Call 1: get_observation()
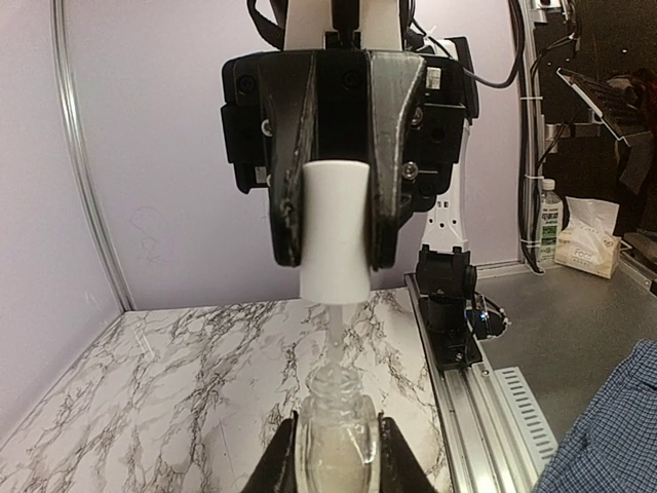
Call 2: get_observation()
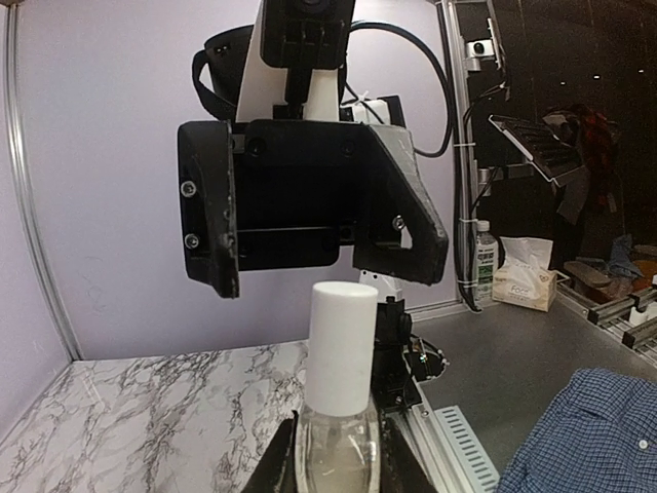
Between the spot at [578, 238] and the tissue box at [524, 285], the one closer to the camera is the tissue box at [524, 285].
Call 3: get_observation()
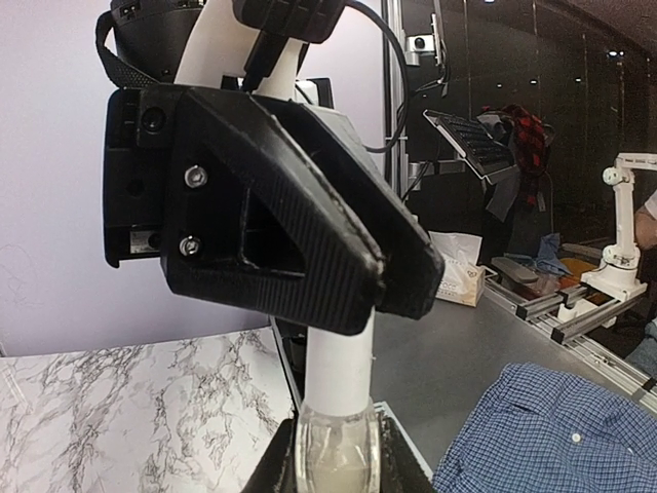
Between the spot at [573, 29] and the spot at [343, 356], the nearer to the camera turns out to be the spot at [343, 356].
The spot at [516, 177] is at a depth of 1272 millimeters.
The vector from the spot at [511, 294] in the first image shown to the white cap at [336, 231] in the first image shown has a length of 637 millimeters.
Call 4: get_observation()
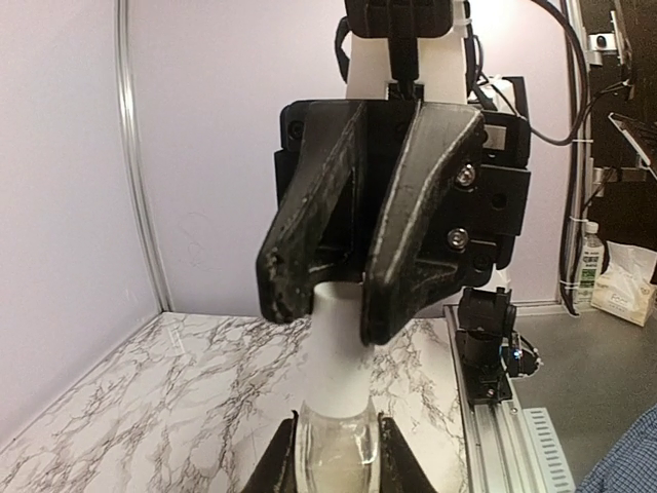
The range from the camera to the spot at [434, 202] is 82 millimeters.
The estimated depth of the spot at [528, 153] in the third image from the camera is 1223 millimeters.
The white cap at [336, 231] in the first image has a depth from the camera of 72 millimeters.
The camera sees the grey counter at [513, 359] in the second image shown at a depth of 540 millimeters.
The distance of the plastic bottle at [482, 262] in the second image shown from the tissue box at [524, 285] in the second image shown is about 110 millimeters.
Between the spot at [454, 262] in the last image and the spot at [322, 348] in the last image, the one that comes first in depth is the spot at [322, 348] in the last image.
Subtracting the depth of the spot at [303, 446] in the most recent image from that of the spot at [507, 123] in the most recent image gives 39 millimeters.
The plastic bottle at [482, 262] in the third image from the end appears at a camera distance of 746 millimeters.
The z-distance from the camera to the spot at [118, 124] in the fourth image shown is 711 millimeters.
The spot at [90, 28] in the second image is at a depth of 531 millimeters.
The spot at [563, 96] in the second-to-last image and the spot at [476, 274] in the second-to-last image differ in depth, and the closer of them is the spot at [476, 274] in the second-to-last image.
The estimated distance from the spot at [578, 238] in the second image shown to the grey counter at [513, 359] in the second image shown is 978 millimeters.
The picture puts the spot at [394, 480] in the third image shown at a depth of 60 millimeters.
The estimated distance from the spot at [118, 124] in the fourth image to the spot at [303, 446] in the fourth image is 908 millimeters.
